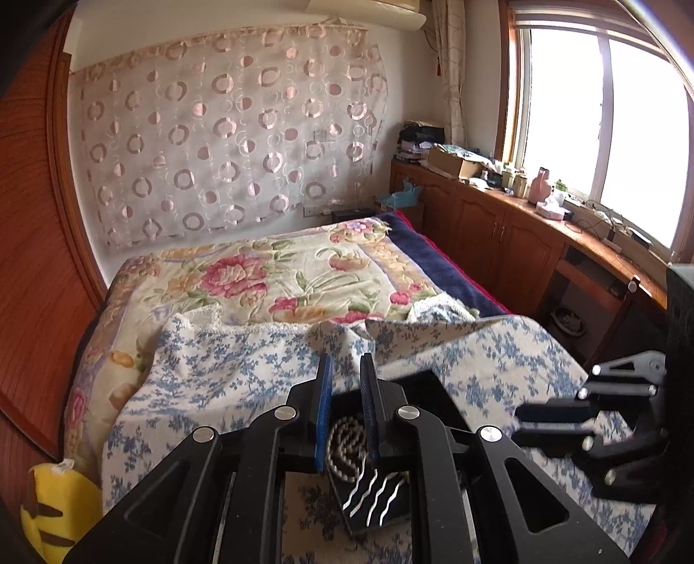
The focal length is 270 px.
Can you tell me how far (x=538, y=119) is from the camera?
1153 millimetres

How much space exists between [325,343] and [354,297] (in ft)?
0.843

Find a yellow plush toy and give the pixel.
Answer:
(57, 512)

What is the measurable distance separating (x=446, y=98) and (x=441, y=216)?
3.232ft

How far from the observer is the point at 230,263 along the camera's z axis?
3.435 ft

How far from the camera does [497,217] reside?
127.4 centimetres

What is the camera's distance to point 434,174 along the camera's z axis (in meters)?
1.628

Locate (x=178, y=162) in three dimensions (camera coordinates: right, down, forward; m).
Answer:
(-1.118, -0.887, 1.352)

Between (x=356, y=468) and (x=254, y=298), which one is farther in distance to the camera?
(x=254, y=298)

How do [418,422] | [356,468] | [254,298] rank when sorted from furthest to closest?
[254,298]
[356,468]
[418,422]

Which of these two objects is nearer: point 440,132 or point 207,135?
point 207,135

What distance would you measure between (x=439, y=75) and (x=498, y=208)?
1.353 m

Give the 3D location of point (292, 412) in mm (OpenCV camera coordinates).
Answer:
(-17, 37, 78)

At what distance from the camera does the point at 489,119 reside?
1.415m

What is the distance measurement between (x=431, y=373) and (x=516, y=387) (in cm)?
15.5

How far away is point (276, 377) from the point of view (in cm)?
55.7

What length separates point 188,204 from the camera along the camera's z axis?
1.551 meters

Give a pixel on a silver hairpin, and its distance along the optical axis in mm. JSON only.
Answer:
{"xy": [376, 499], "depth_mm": 171}

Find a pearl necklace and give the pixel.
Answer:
(345, 451)

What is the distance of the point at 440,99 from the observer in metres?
1.642

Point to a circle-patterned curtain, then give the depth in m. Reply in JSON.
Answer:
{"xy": [226, 130], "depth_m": 1.385}

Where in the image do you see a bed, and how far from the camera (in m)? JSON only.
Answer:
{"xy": [269, 278], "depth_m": 0.977}
